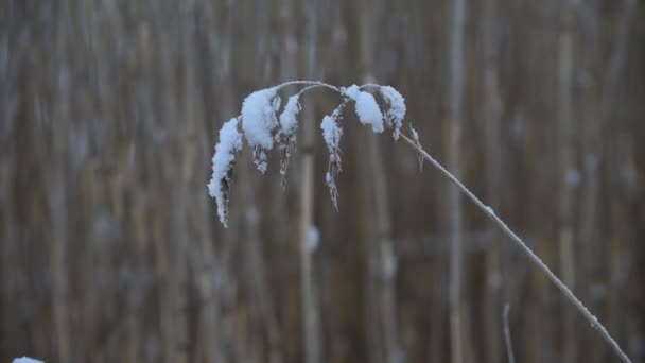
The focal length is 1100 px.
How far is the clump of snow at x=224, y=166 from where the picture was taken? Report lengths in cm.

66.5

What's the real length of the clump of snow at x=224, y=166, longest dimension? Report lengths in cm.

6.2

